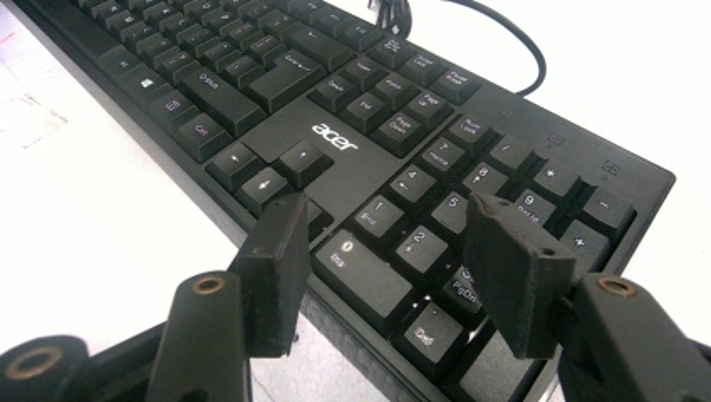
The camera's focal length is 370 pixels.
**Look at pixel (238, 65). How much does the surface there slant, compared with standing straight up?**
87°

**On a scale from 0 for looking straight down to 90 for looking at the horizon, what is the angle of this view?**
35°

